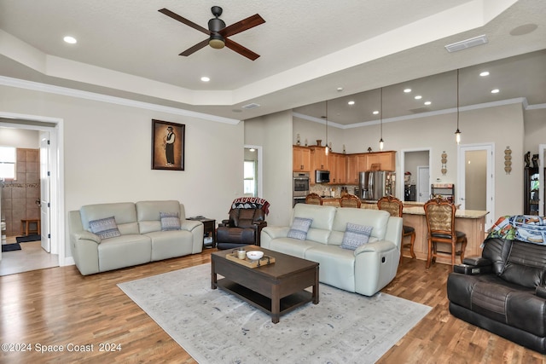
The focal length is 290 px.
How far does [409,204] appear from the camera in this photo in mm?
6258

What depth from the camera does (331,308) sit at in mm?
3160

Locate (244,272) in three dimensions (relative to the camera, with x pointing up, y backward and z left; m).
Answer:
(-1.00, -3.23, 0.32)

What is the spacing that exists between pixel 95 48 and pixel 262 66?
2299mm

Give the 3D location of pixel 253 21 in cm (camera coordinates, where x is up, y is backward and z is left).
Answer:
(146, -265, 17)

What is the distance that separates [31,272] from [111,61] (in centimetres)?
342

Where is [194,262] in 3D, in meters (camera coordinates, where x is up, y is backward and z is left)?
(-1.38, -4.95, 1.34)

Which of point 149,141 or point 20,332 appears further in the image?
point 149,141

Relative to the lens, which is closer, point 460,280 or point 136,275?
point 460,280

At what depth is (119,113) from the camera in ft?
17.5

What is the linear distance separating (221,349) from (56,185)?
4302 millimetres

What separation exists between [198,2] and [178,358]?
10.7 ft

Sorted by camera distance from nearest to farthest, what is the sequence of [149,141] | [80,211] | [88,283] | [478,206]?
1. [88,283]
2. [80,211]
3. [149,141]
4. [478,206]

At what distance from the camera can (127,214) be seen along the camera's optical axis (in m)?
5.12

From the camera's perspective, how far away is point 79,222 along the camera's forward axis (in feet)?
15.3

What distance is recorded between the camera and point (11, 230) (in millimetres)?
7039

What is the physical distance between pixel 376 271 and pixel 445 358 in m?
1.12

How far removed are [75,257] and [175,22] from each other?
371 centimetres

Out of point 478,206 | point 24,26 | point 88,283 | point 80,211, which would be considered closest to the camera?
point 24,26

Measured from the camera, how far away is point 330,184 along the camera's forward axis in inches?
362

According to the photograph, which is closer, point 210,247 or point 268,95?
point 268,95

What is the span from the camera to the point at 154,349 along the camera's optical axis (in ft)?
8.01

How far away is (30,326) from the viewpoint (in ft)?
9.19
